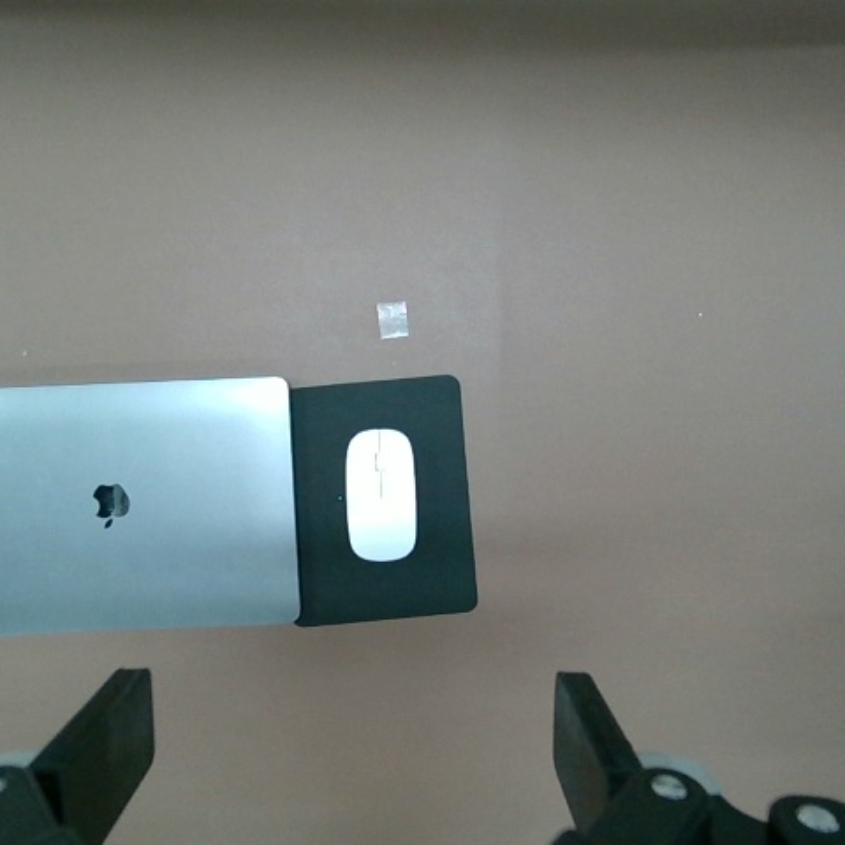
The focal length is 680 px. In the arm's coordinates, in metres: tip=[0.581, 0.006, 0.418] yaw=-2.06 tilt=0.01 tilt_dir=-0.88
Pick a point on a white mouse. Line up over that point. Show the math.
White mouse: pixel (379, 456)
Going straight down, the gripper lands at: (384, 466)
Gap right in the image: about -0.004 m
Gap up in the image: about 0.008 m
Image right, in the arm's axes = (cos(yaw), sin(yaw)) = (cos(-2.06), sin(-2.06)) = (-0.470, -0.883)
Image up, in the arm's axes = (-sin(yaw), cos(yaw)) = (0.883, -0.470)
Move = gap right * image right + gap up * image up = -0.004 * (-0.470, -0.883) + 0.008 * (0.883, -0.470) = (0.009, 0.000) m
Goal = tip + move = (0.581, 0.006) + (0.009, 0.000) = (0.590, 0.006) m
Length of the move = sqrt(0.009^2 + 0.000^2) = 0.009 m
Lined up already (within 0.02 m)? 0.009 < 0.02, so yes
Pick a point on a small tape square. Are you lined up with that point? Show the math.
Small tape square: pixel (389, 312)
Going straight down, the gripper lands at: (384, 466)
Gap right in the image: about 0.007 m
Gap up in the image: about 0.131 m
Image right, in the arm's axes = (cos(yaw), sin(yaw)) = (cos(-2.06), sin(-2.06)) = (-0.470, -0.883)
Image up, in the arm's axes = (-sin(yaw), cos(yaw)) = (0.883, -0.470)
Move = gap right * image right + gap up * image up = 0.007 * (-0.470, -0.883) + 0.131 * (0.883, -0.470) = (0.112, -0.068) m
Goal = tip + move = (0.581, 0.006) + (0.112, -0.068) = (0.693, -0.062) m
Length of the move = sqrt(0.112^2 + (-0.068)^2) = 0.131 m
Lined up (within 0.02 m)? 0.131 >= 0.02, so no
